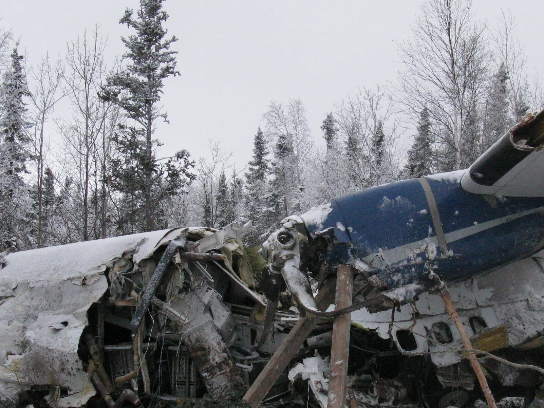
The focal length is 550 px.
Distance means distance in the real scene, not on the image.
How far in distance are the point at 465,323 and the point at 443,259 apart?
111 centimetres

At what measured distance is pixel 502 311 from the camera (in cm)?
579

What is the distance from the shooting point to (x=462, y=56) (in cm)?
2030

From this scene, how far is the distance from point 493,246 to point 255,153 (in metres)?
36.3

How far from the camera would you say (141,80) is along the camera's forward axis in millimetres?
21833

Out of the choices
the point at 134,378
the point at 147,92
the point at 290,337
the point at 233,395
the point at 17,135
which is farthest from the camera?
the point at 17,135

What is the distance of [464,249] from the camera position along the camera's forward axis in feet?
17.4

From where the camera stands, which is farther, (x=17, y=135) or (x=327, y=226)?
(x=17, y=135)

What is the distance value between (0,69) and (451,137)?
20.1 meters

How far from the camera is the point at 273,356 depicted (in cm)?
502

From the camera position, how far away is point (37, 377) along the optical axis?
6.99m

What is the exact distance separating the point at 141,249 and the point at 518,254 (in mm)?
4604

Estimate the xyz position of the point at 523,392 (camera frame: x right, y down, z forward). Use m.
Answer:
(2.92, 2.17, 5.95)

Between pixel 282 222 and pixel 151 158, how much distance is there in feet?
51.3

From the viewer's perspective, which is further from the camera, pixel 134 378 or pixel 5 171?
pixel 5 171

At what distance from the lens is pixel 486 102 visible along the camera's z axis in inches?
993

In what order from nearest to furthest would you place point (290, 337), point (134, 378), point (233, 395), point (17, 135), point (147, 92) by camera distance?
point (233, 395)
point (290, 337)
point (134, 378)
point (147, 92)
point (17, 135)

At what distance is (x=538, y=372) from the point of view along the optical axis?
5.72m

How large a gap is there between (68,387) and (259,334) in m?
2.47

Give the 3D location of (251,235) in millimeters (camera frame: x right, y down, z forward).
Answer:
(-726, 1297, 22112)

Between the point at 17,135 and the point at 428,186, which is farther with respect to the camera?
the point at 17,135

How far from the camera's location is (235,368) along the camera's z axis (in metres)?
6.63

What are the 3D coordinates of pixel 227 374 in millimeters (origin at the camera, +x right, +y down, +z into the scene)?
(-528, 2051, 6569)
